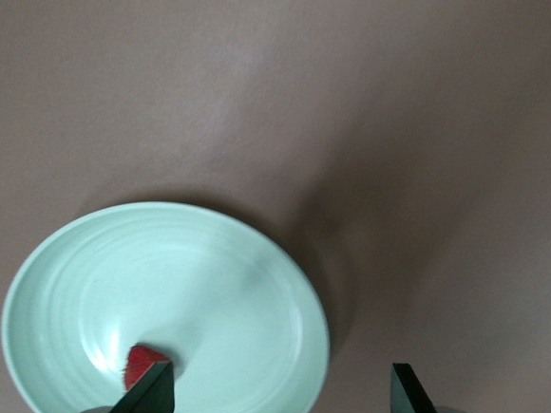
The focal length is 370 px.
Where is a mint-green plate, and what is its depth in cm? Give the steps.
Position in the image: (180, 279)
Edge pixels: (9, 288), (326, 369)
Size in pixels = √((326 − 9)² + (369 − 288)²) = 327 px
True size ≈ 19.3 cm
Depth = focal length × true size / size in pixels = 370 × 19.3 / 327 = 21.8 cm
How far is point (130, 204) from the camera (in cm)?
19.9
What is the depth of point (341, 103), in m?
0.215
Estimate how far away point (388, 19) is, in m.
0.204
